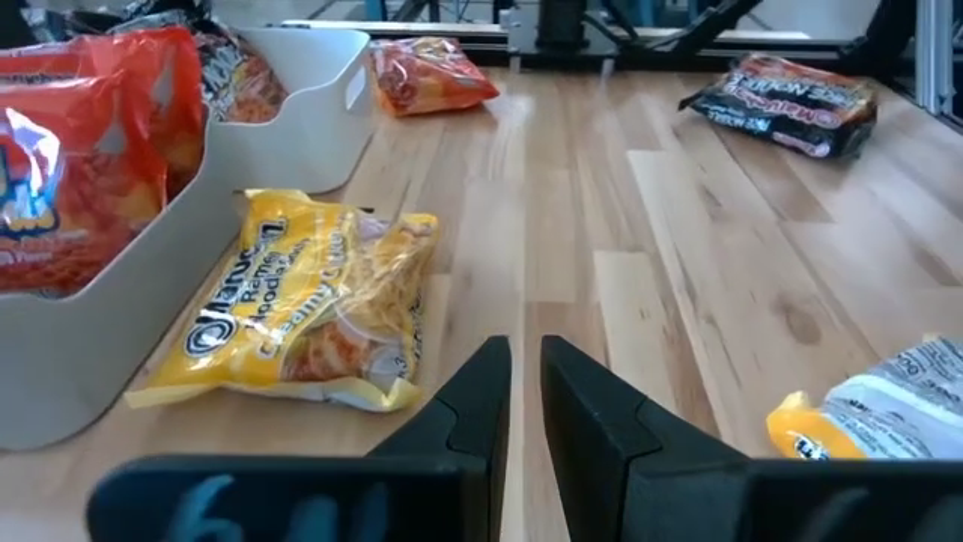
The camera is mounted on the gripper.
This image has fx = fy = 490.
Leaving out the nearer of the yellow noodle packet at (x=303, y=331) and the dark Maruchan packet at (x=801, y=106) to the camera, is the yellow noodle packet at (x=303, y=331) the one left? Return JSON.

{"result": "no"}

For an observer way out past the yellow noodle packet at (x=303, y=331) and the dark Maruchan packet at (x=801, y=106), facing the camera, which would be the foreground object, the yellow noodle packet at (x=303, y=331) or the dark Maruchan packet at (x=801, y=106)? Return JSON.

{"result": "the dark Maruchan packet"}

